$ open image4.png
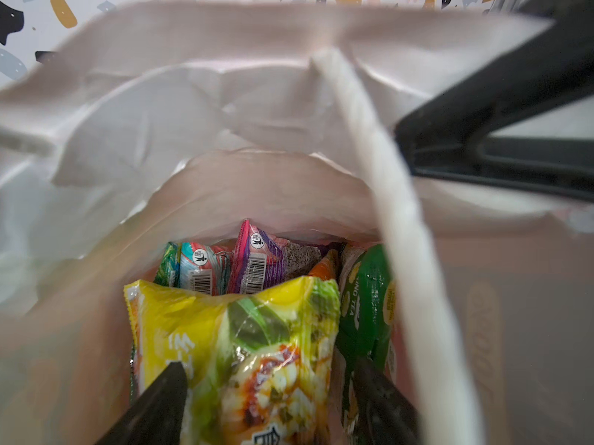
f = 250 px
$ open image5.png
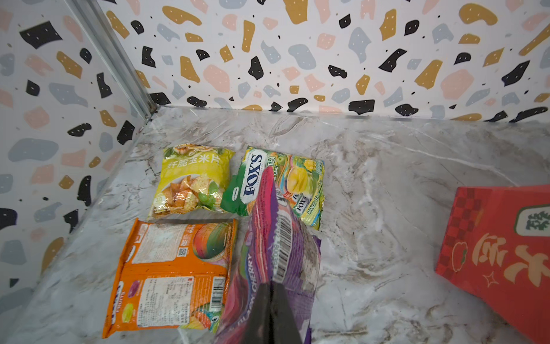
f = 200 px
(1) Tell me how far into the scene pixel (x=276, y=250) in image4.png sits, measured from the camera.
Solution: 19cm.
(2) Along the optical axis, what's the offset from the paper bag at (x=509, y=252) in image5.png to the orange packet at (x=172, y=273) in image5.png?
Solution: 6cm.
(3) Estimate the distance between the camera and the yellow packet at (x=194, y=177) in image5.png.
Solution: 30cm.
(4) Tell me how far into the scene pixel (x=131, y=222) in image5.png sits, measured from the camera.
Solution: 32cm.
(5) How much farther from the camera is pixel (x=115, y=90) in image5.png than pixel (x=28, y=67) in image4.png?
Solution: 16cm.
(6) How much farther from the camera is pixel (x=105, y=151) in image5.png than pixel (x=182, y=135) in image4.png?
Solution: 35cm.
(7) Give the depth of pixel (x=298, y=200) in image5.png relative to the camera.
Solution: 29cm.
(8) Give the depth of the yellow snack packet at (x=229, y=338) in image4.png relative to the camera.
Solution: 8cm.
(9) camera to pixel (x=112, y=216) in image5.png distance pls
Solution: 32cm.
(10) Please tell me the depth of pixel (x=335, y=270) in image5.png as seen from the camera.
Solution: 27cm.
